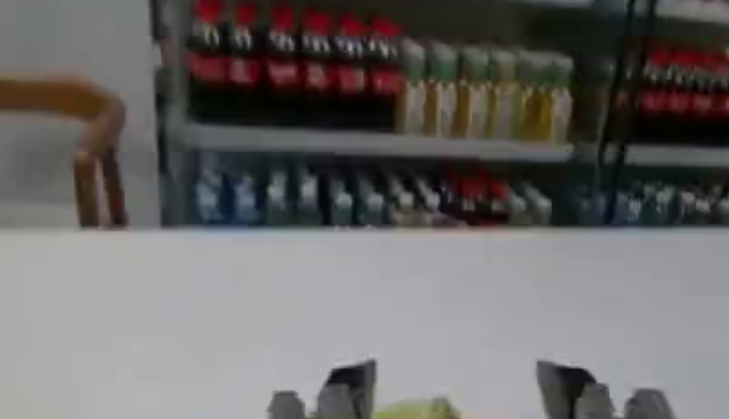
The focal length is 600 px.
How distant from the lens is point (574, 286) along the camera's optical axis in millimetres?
519

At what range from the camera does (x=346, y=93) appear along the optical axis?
4.289 ft

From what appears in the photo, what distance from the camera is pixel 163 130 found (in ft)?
3.80

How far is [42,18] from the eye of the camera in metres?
1.68

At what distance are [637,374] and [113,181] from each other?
1252mm

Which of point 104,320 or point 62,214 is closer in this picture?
point 104,320

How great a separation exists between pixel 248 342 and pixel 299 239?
0.608ft

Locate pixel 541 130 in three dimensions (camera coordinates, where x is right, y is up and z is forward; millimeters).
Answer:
(428, 189, 1408)

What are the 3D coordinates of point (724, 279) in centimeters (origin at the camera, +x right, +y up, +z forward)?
(35.6, -6.8, 55.4)

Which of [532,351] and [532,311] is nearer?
[532,351]

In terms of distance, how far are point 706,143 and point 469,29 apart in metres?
0.71

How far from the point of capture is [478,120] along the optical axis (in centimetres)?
136.5

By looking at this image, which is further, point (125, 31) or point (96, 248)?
point (125, 31)

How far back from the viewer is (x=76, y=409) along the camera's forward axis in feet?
1.10

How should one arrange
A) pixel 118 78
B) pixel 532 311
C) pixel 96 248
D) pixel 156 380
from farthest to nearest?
pixel 118 78, pixel 96 248, pixel 532 311, pixel 156 380

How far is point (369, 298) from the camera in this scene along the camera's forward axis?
476 mm

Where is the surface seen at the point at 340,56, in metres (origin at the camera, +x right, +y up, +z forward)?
(-0.046, 0.321, 1.280)

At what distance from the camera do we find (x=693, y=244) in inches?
25.21

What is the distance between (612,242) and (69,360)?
0.52 m

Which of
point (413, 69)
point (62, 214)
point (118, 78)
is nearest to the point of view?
point (413, 69)

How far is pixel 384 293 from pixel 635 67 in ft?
3.45

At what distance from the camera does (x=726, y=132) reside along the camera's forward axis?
4.983 feet

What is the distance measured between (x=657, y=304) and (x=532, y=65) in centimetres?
96.5
